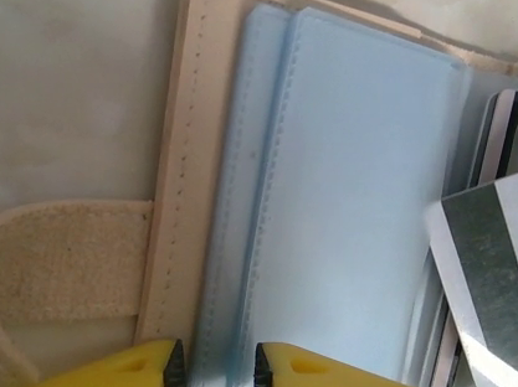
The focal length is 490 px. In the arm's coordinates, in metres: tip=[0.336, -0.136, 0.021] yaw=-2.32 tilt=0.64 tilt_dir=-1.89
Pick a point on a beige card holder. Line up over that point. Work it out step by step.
Beige card holder: at (186, 133)
Going straight down, the gripper lands at: (210, 357)
Offset right in the image ≈ -0.003 m
Offset up in the image ≈ 0.043 m
Image right, in the arm's axes = (cos(yaw), sin(yaw)) = (cos(-2.32), sin(-2.32)) = (-0.681, -0.732)
Image up, in the arm's axes = (-sin(yaw), cos(yaw)) = (0.732, -0.681)
Move = offset right * image right + offset up * image up = -0.003 * (-0.681, -0.732) + 0.043 * (0.732, -0.681) = (0.034, -0.027) m
New position = tip + move = (0.336, -0.136) + (0.034, -0.027) = (0.370, -0.163) m
Length of the move = sqrt(0.034^2 + (-0.027)^2) = 0.043 m
Lined up to begin with (within 0.02 m)? 0.043 >= 0.02, so no
